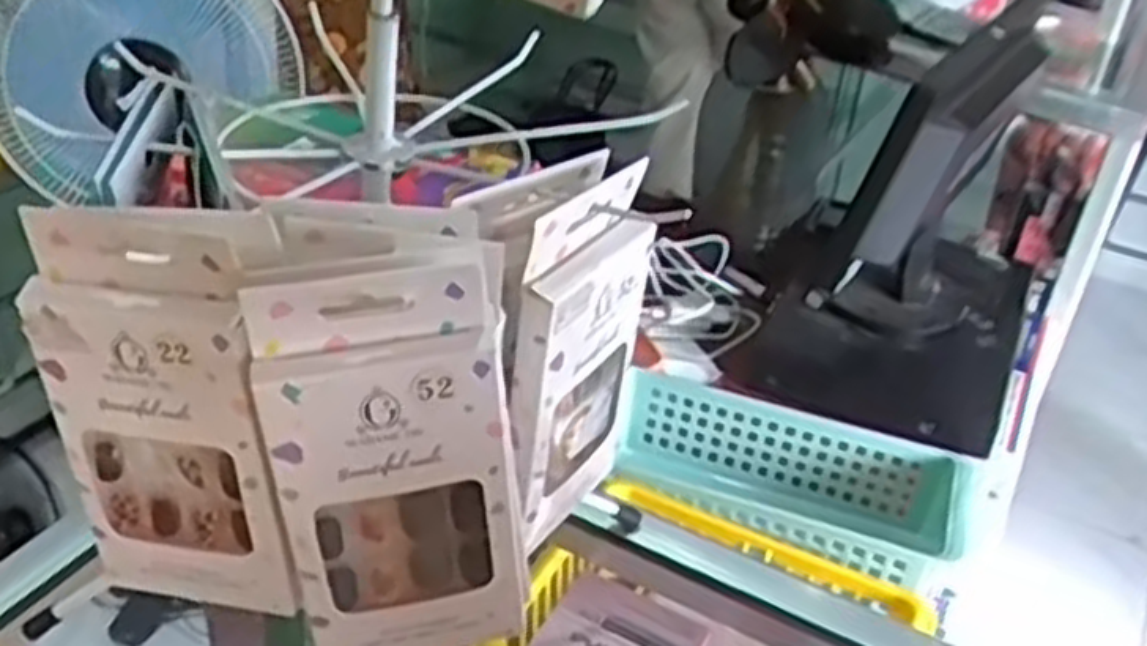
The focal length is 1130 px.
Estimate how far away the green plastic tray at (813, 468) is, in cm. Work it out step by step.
Edges: (623, 429), (967, 535)
True size ≈ 28.3 cm
Size in pixels = sqrt((967 - 623)^2 + (535 - 429)^2) = 360 px
Depth = focal length * true size / size in pixels = 1130 * 28.3 / 360 = 88.8 cm
